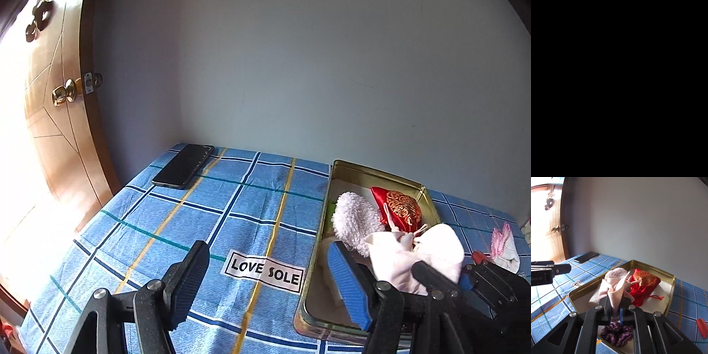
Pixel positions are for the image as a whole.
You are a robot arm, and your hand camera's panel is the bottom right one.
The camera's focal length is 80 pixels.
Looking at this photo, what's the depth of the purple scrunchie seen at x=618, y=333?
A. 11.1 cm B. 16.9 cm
A.
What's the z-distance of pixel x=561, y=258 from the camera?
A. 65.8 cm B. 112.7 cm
A.
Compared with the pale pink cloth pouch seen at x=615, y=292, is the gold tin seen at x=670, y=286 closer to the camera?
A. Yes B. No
B.
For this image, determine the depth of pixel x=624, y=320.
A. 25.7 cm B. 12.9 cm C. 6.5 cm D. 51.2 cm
C.
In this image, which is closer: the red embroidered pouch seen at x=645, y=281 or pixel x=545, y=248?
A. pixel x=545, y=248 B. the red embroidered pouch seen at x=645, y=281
B.
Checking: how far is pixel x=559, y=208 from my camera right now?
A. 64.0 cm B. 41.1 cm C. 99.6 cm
B.
